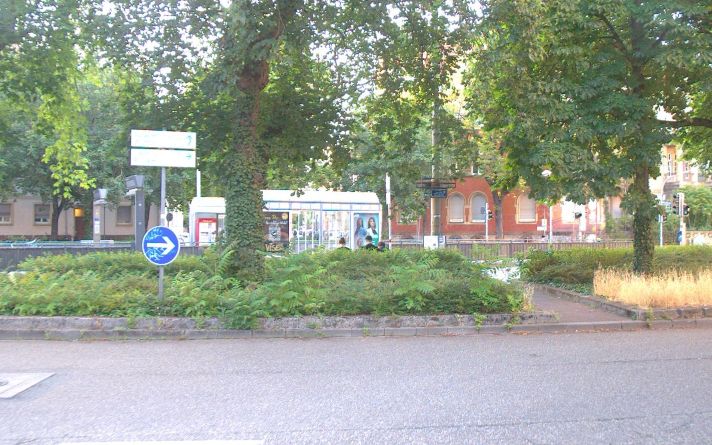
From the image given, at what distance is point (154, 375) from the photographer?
804cm

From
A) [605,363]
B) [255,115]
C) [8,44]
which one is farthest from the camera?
[8,44]

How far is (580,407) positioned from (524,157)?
881cm

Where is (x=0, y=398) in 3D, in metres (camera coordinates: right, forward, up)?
(-3.29, 6.87, -1.55)

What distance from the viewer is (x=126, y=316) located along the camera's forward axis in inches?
449

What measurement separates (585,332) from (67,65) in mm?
11499

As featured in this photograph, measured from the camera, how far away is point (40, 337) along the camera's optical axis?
1114 cm

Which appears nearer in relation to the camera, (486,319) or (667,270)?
(486,319)

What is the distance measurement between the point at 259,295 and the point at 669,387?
658cm

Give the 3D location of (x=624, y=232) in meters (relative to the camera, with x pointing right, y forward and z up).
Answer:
(22.31, 61.59, -0.80)

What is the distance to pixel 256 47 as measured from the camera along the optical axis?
11066 millimetres

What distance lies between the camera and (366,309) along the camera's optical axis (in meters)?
12.1

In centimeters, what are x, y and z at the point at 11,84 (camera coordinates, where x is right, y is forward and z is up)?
(-780, 1688, 297)

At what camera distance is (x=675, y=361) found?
8.72 m

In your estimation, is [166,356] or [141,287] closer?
[166,356]

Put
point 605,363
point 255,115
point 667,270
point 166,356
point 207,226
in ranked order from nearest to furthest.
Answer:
1. point 605,363
2. point 166,356
3. point 255,115
4. point 667,270
5. point 207,226

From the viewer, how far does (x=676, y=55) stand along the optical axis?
43.0ft

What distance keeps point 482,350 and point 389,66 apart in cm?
928

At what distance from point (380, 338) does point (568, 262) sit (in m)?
8.83

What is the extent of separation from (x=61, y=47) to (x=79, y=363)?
335 inches

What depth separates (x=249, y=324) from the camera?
11230mm

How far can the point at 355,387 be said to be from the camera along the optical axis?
24.3ft

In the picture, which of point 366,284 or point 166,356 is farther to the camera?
point 366,284
